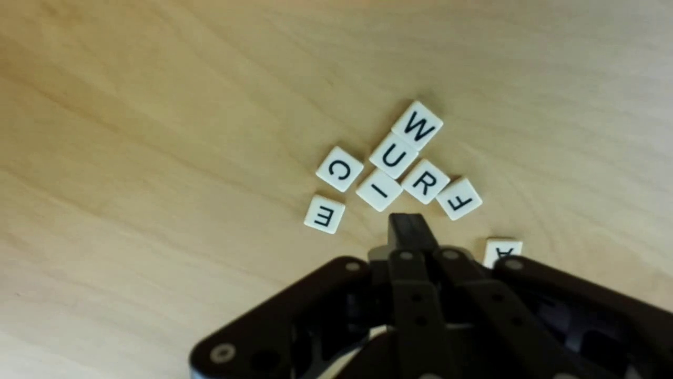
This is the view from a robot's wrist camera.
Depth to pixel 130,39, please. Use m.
Approximately 0.181 meters.

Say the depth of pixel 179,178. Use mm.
Maybe 208 millimeters.

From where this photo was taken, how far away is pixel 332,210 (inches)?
The depth is 8.2 inches.

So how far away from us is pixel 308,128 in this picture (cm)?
It's roughly 19.5 centimeters from the lens.

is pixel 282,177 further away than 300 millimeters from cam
nope

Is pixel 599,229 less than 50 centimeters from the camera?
yep

